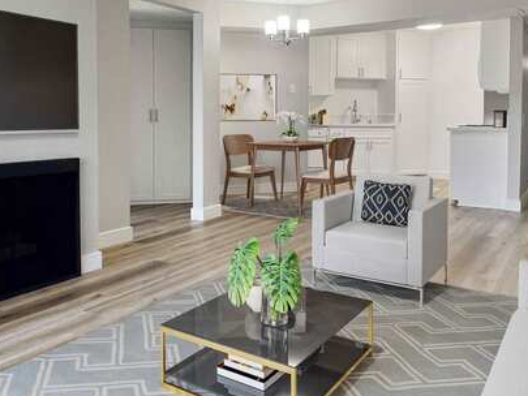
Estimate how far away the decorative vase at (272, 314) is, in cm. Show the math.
Opposite edges: (262, 292), (285, 327)
Physical size ≈ 17.0 cm
Size in the image = √((285 − 262)² + (327 − 292)²) = 42 px
Focal length ≈ 510 px
Distance from the camera = focal length × physical size / size in the image = 510 × 17.0 / 42 = 206.4 cm
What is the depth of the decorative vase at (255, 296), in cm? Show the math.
Opposite edges: (258, 283), (256, 312)
Physical size ≈ 11.6 cm
Size in the image = √((258 − 256)² + (312 − 283)²) = 29 px
Distance from the camera = focal length × physical size / size in the image = 510 × 11.6 / 29 = 204.0 cm
